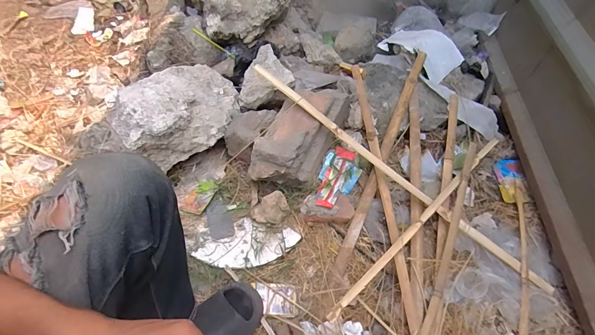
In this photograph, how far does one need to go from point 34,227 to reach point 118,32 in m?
1.134

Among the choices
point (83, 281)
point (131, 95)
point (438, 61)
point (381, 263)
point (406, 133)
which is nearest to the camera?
point (83, 281)

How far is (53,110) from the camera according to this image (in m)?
1.018

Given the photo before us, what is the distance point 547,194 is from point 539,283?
251mm

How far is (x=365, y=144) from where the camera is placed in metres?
1.013

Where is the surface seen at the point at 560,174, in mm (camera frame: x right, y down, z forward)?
(699, 18, 901)

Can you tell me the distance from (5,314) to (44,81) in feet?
3.452

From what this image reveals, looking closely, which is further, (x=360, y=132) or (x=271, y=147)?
(x=360, y=132)

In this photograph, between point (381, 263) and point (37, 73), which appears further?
point (37, 73)

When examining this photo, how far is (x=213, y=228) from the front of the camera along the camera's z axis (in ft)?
2.844

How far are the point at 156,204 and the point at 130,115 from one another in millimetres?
470

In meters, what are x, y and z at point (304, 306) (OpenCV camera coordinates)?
(0.015, 0.318, 0.779)

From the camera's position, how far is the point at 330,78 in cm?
108.6

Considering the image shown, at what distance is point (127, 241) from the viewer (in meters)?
0.377

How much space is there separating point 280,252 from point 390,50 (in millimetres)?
822

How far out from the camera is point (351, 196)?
93.7 cm

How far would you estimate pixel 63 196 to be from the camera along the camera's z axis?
1.157ft

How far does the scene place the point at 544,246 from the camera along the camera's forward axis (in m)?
0.872

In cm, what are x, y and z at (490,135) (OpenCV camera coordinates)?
(60.8, -10.1, 106.5)

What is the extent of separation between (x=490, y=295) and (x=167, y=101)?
34.87 inches

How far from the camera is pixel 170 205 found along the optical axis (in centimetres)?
43.0

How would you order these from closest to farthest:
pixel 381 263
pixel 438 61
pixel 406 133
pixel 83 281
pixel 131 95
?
pixel 83 281
pixel 381 263
pixel 131 95
pixel 406 133
pixel 438 61

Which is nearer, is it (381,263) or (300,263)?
(381,263)
